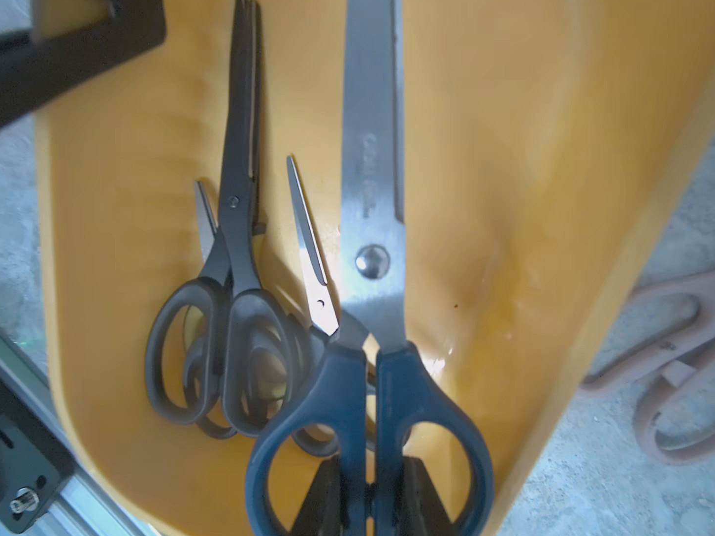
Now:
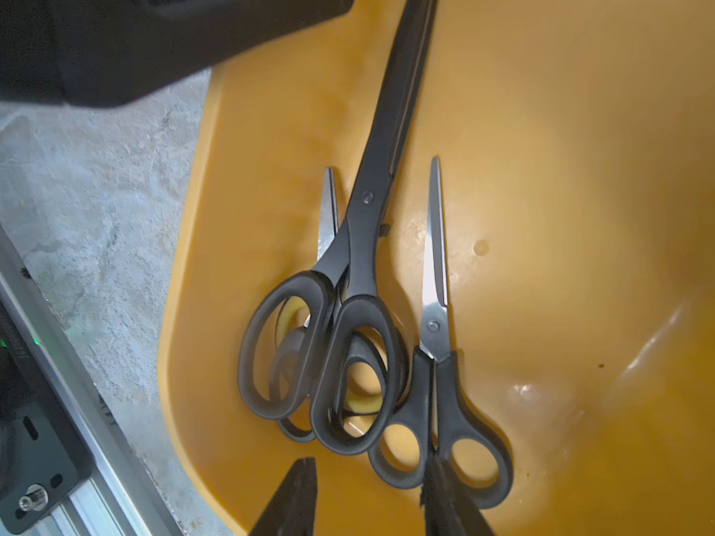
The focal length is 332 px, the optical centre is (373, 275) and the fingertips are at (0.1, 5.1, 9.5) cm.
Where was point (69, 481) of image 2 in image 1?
[53, 480]
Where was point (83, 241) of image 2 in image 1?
[9, 248]
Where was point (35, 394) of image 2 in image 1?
[1, 407]
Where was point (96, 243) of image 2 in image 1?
[22, 248]
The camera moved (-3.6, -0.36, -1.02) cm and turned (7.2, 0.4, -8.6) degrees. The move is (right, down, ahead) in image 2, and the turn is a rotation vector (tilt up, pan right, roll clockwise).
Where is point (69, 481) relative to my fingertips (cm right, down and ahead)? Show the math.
Match in image 1: (53, 480)
Lens distortion: small
Without the rotation = (53, 480) rotated by (-7.2, -0.4, 8.6) degrees = (-11, 487)
Parallax in x = -11 - 69 = -80 px
Pixels from centre = -11 - 373 = -384 px
Depth = (focal length * move right - pixels from centre * move ahead) / parallax = (332 * (-3.6) - (-384) * (-1.02)) / (-80) = (-1195.2 - 391.68) / (-80) = -1586.88 / (-80) = 19.8 cm
Right of the camera ~ -18.3 cm
Down from the camera ~ 11.5 cm
From the fingertips = (right, down, depth) - fingertips = (-18.3, 11.5, 19.8) - (0.1, 5.1, 9.5) = (-18.4, 6.4, 10.3) cm
Between the fingers? no
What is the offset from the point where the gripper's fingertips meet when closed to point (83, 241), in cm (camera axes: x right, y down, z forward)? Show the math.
Match in image 1: (9, 248)
Lens distortion: small
Without the rotation = (9, 248) rotated by (-7.2, -0.4, 8.6) degrees = (13, 236)
Parallax in x = 13 - 83 = -70 px
Pixels from centre = 13 - 373 = -360 px
Depth = (focal length * move right - pixels from centre * move ahead) / parallax = (332 * (-3.6) - (-360) * (-1.02)) / (-70) = (-1195.2 - 367.2) / (-70) = -1562.4 / (-70) = 22.3 cm
Right of the camera ~ -19.5 cm
Down from the camera ~ -2.1 cm
From the fingertips = (right, down, depth) - fingertips = (-19.5, -2.1, 22.3) - (0.1, 5.1, 9.5) = (-19.6, -7.2, 12.8) cm
Between the fingers? no
